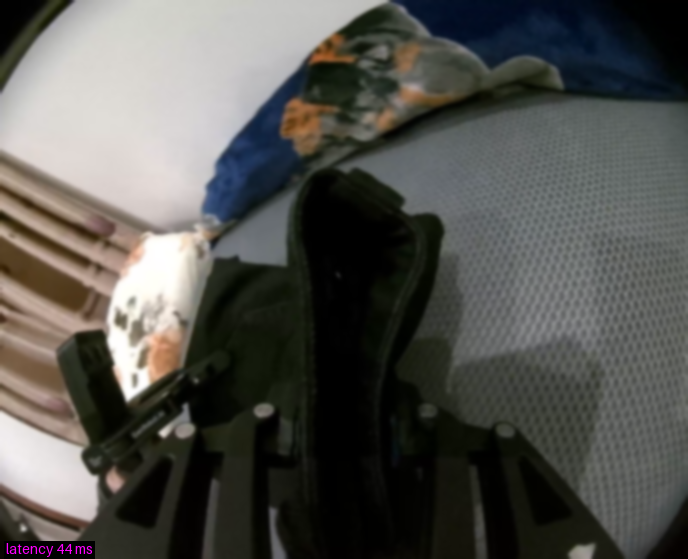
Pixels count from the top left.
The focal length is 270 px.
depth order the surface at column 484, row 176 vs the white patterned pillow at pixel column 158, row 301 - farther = the white patterned pillow at pixel column 158, row 301
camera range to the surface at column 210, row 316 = 9.2 in
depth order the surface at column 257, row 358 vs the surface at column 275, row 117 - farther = the surface at column 275, row 117
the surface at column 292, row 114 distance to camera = 10.6 in
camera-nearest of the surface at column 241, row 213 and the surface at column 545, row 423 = the surface at column 545, row 423
